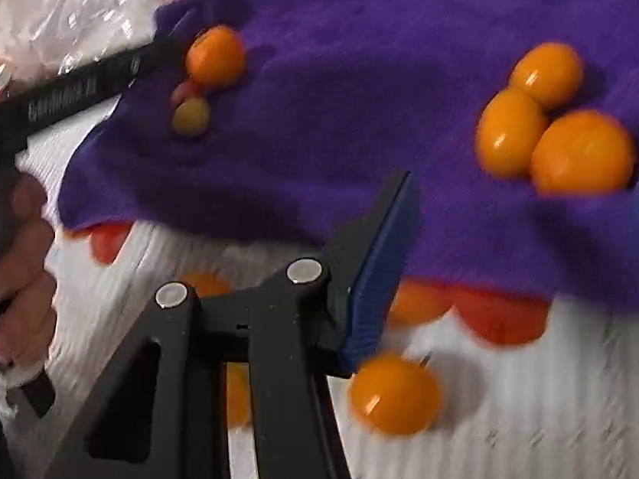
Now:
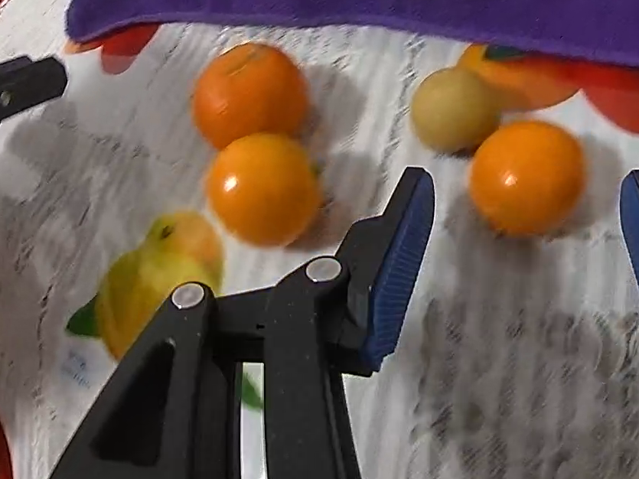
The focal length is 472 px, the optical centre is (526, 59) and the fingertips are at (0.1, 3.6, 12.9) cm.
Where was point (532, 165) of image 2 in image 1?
[387, 397]
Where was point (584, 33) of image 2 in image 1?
[452, 260]
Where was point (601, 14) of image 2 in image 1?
[465, 242]
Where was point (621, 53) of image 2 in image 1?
[484, 278]
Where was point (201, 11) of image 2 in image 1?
[161, 219]
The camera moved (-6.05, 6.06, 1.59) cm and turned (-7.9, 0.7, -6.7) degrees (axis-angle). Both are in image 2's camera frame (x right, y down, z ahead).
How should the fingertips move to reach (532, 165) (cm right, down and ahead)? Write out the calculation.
Match in image 1: (387, 397)
Lens distortion: too large to triangulate
Estimated depth ≈ 11.6 cm
Right of the camera = (x − centre x) × depth ÷ focal length = (532 − 526) × 11.6 ÷ 472 = 0.1 cm
Down from the camera = (y − centre y) × depth ÷ focal length = (165 − 59) × 11.6 ÷ 472 = 2.6 cm
From the fingertips = (right, down, depth) − fingertips = (0.1, 2.6, 11.6) − (0.1, 3.6, 12.9) = (0.0, -1.0, -1.3) cm
Between the fingers? maybe
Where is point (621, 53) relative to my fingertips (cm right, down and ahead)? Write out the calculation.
Match in image 1: (484, 278)
Lens distortion: large, but it mostly cancels out here
Corrected for the turn = (484, 278) rotated by (7.9, -0.7, 6.7) degrees = (460, 197)
Shift in x = 460 − 621 = -161 px
Pixels from centre = 460 − 526 = -66 px
Depth = (focal length × move right − pixels from centre × move ahead) ÷ shift = (472 × (-6.05) − (-66) × 1.59) ÷ (-161) = (-2855.6 − (-104.94)) ÷ (-161) = -2750.66 ÷ (-161) = 17.1 cm
Right of the camera = (x − centre x) × depth ÷ focal length = (621 − 526) × 17.1 ÷ 472 = 3.4 cm
Down from the camera = (y − centre y) × depth ÷ focal length = (53 − 59) × 17.1 ÷ 472 = -0.2 cm
From the fingertips = (right, down, depth) − fingertips = (3.4, -0.2, 17.1) − (0.1, 3.6, 12.9) = (3.3, -3.8, 4.2) cm
Between the fingers? no
